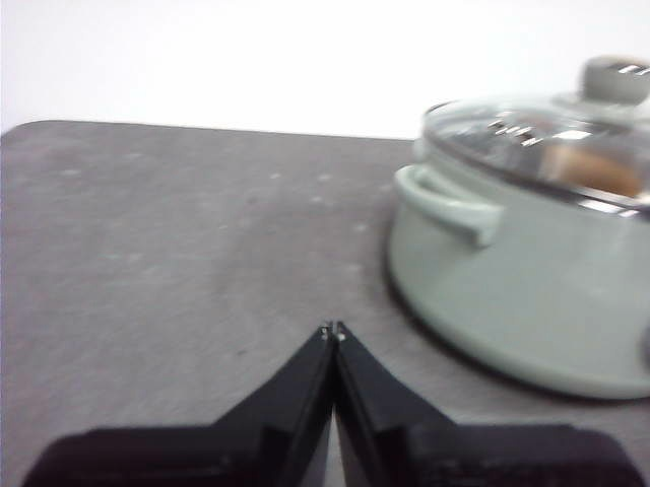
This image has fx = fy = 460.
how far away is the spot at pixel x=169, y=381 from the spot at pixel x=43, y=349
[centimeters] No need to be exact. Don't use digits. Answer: nine centimetres
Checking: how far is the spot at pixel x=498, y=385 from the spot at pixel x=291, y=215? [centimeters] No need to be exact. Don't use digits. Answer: twenty-eight centimetres
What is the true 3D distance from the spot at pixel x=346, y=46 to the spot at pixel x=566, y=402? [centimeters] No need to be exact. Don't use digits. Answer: sixty-one centimetres
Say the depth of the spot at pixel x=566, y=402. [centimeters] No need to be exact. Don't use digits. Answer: twenty-nine centimetres
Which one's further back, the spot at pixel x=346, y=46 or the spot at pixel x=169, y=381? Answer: the spot at pixel x=346, y=46
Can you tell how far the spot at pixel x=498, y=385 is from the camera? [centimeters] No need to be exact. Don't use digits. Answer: thirty centimetres
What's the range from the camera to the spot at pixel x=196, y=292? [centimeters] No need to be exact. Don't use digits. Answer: thirty-six centimetres
